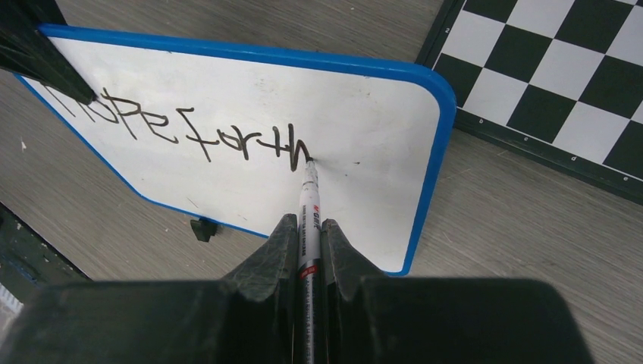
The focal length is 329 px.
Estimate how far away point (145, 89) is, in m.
0.20
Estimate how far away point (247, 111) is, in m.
0.18
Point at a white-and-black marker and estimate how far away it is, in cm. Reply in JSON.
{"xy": [308, 216], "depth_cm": 13.7}
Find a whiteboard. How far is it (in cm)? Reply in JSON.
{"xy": [364, 129], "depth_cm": 16.7}
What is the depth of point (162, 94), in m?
0.20
